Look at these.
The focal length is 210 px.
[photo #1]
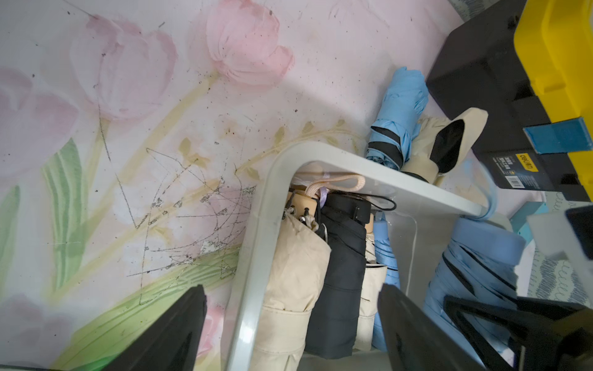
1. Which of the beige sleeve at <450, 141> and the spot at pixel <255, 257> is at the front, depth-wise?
The spot at pixel <255, 257>, I think.
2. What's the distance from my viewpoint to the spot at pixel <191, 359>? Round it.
It's roughly 8 centimetres from the lens.
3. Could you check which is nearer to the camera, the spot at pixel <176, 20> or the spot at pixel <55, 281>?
The spot at pixel <55, 281> is nearer the lens.
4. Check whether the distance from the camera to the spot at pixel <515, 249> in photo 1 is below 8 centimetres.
No.
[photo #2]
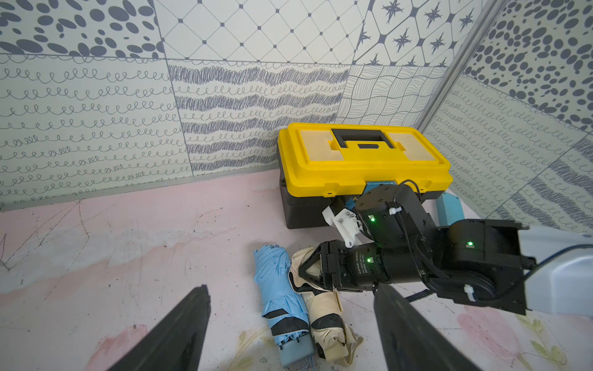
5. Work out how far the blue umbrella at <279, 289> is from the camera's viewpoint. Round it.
35 centimetres, roughly.
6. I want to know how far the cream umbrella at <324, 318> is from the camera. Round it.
I'd say 32 centimetres.
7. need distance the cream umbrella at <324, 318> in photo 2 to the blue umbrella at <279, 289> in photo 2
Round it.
approx 8 centimetres
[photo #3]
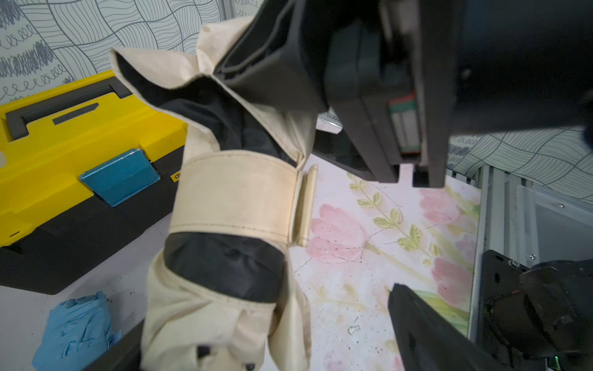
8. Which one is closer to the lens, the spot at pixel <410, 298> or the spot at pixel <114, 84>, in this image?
The spot at pixel <410, 298> sits closer.
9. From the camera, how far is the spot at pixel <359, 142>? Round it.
Maybe 7 centimetres.
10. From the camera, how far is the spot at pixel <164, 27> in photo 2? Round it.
That's 35 centimetres.
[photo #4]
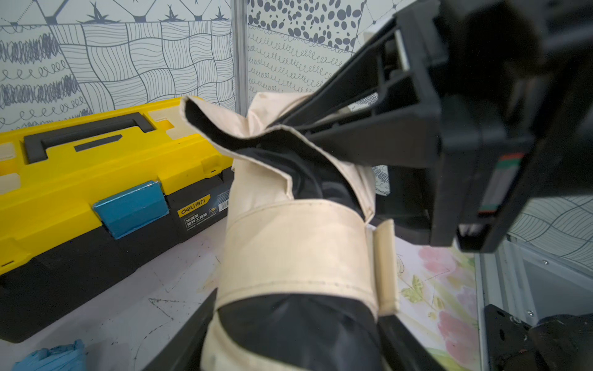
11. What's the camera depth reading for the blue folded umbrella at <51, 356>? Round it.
Roughly 21 centimetres.
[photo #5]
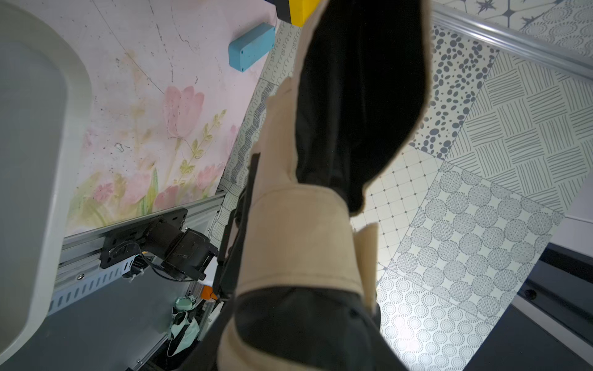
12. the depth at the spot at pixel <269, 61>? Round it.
I'd say 70 centimetres.
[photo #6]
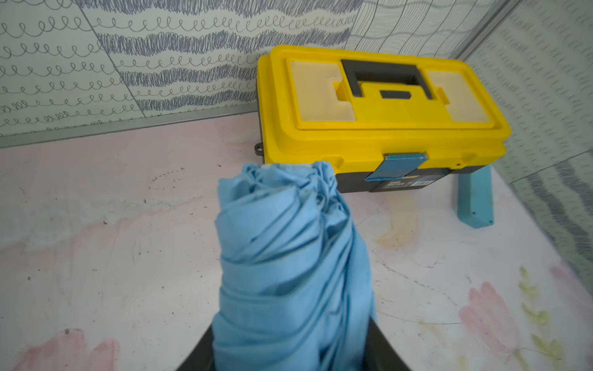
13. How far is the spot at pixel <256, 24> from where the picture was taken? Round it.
Approximately 34 centimetres.
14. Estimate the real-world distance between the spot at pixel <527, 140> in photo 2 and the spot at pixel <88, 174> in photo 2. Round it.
The distance is about 108 centimetres.
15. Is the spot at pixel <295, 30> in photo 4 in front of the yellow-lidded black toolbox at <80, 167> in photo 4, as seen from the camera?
No.
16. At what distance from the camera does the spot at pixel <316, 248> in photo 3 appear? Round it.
Estimated at 35 centimetres.
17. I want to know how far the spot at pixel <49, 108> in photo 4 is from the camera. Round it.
About 35 centimetres.
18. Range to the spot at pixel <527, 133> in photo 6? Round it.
I'd say 51 centimetres.
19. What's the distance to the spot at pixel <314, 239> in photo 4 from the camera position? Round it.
It's roughly 6 centimetres from the lens.
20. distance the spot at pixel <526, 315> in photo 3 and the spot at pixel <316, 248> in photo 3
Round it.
Just about 25 centimetres.
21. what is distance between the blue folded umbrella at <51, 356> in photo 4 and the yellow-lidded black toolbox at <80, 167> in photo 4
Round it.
18 centimetres
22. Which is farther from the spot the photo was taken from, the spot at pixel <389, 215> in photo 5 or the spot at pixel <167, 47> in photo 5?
My answer is the spot at pixel <389, 215> in photo 5.
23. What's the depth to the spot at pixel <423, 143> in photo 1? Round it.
About 32 centimetres from the camera.
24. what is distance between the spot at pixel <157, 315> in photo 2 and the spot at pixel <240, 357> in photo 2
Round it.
Somewhere around 15 centimetres.
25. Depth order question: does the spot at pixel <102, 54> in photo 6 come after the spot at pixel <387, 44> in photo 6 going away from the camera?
No.
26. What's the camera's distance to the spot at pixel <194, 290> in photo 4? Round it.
The depth is 32 centimetres.
